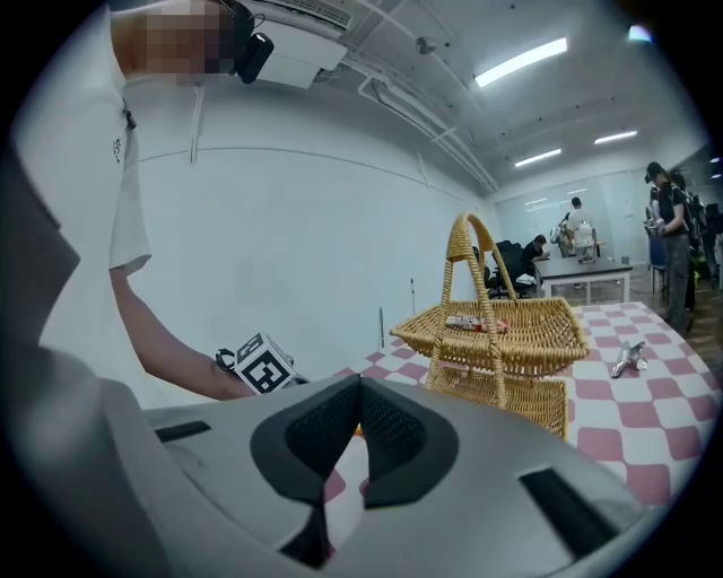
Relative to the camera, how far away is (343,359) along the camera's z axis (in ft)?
3.974

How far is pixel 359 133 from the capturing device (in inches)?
58.70

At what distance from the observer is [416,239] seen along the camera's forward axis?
5.928 feet

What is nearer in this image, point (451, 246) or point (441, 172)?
point (451, 246)

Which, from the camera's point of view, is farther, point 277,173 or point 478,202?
point 478,202

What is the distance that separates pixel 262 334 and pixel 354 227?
4.071 feet

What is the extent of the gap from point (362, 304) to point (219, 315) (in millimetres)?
971

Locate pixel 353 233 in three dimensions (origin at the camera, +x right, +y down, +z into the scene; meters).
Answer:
(-0.064, -0.435, 1.339)

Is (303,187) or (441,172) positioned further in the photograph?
(441,172)

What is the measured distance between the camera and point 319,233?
1.175 m

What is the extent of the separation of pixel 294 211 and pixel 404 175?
150.7 cm

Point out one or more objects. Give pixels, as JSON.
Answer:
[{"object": "two-tier wicker basket", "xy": [531, 329]}, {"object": "small metal clip", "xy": [627, 360]}]

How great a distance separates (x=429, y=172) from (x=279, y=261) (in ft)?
8.354

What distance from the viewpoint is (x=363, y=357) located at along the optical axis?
1.309m

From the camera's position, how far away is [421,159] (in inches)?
83.56

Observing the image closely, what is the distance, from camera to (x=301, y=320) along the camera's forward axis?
3.480 feet

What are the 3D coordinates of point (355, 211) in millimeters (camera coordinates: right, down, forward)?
(-48, -636, 1368)

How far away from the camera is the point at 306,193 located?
1138 mm
